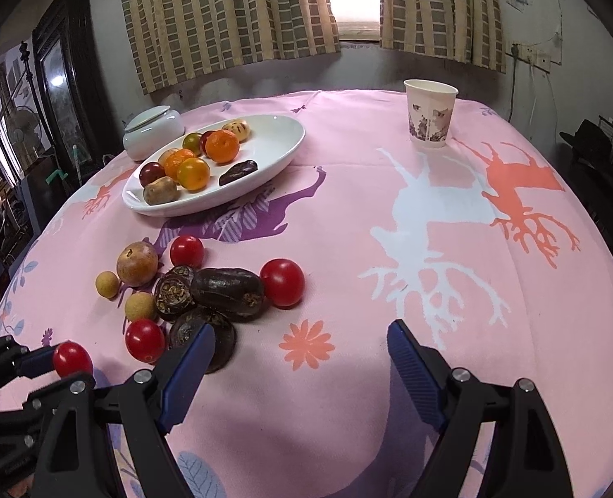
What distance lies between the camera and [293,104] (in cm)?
45.3

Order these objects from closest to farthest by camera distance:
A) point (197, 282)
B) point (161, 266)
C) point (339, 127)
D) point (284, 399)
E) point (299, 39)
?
point (284, 399), point (197, 282), point (161, 266), point (339, 127), point (299, 39)

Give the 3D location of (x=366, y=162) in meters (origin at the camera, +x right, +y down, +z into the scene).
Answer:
(0.070, -0.100, 0.276)

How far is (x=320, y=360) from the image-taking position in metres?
0.14

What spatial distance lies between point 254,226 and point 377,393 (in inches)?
6.57

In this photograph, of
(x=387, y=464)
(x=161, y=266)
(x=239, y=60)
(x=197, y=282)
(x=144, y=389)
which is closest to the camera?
(x=144, y=389)

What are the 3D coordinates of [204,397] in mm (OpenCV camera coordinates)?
(-61, 89, 125)

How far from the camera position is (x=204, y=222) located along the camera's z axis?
0.787ft

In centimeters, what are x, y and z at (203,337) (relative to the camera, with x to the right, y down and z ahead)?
(-4.5, 3.9, 10.1)

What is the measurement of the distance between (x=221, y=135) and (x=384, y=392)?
1.055 ft

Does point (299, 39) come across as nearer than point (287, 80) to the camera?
Yes

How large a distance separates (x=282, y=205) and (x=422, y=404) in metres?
0.20

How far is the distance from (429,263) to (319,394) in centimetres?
11.7

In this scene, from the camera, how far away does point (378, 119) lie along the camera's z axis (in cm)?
36.3

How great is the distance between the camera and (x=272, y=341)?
148 millimetres

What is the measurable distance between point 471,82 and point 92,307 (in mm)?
1221

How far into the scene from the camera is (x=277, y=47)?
671mm

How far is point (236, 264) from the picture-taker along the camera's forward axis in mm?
195

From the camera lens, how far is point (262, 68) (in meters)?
0.85

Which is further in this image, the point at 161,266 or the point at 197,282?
the point at 161,266

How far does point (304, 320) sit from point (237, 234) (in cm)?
10.5

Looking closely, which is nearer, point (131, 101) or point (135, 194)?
point (135, 194)

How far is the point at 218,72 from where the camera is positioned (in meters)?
0.87
